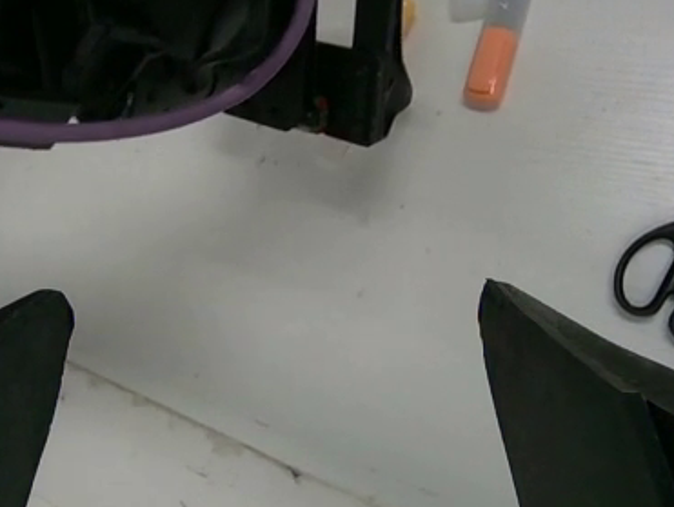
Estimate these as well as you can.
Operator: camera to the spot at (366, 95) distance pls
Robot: 14.3 in
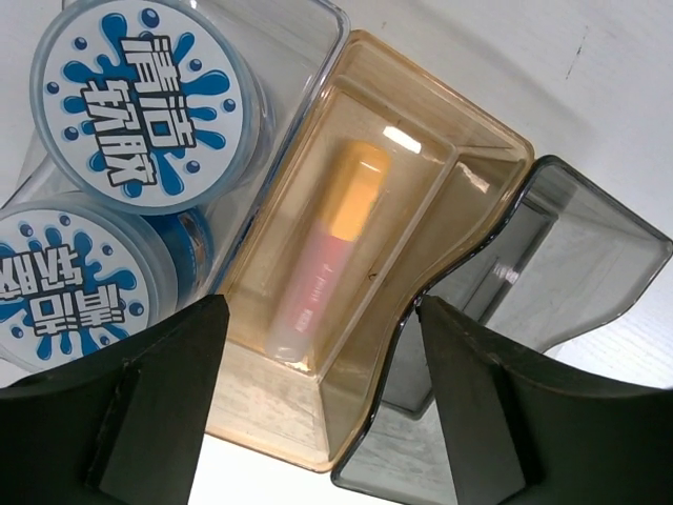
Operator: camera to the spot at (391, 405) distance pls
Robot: 9.9 in
